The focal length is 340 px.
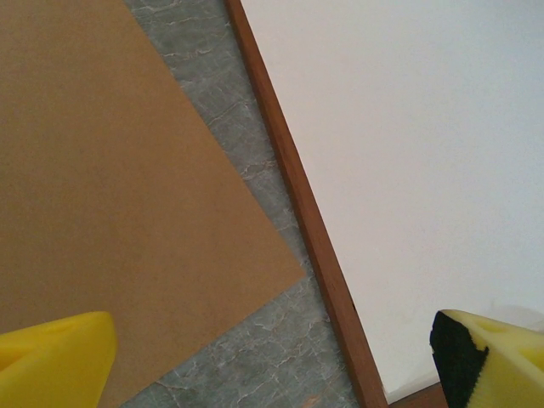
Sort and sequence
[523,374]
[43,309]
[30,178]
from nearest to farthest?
[523,374]
[43,309]
[30,178]

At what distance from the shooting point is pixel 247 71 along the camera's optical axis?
314 millimetres

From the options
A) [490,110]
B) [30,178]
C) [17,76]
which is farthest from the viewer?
[490,110]

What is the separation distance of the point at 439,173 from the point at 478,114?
98 mm

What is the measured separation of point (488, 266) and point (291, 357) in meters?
0.195

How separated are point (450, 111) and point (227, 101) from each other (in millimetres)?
232

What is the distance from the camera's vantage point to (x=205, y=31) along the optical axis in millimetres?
322

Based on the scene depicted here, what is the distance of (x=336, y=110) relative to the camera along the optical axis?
319 millimetres

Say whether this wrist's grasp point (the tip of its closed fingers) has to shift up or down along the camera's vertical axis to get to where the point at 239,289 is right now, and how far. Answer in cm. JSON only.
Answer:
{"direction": "down", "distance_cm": 2.8}

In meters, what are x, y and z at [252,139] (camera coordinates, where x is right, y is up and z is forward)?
(-0.013, 0.057, 0.292)

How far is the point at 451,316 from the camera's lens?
84 millimetres

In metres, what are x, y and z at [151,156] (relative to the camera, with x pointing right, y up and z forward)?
(-0.093, 0.039, 0.268)

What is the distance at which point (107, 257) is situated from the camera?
9.32 inches

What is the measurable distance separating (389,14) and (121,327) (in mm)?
415

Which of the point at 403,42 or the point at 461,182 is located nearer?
the point at 461,182

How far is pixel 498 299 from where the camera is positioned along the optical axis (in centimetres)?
28.6

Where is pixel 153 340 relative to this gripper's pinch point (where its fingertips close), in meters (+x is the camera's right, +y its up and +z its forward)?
(-0.079, -0.057, 0.132)

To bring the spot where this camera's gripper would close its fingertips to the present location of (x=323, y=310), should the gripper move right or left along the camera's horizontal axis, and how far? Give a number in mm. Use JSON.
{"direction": "right", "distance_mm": 41}

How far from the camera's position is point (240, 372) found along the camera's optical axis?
0.753ft

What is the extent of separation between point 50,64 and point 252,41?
17.6cm

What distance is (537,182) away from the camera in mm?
338

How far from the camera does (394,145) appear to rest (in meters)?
0.319

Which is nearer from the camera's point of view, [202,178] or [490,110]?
[202,178]

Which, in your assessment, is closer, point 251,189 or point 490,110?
point 251,189

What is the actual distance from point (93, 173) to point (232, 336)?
0.160m

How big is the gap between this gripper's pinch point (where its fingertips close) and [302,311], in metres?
0.166

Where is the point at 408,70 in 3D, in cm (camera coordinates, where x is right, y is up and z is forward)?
(15.1, 14.5, 35.6)
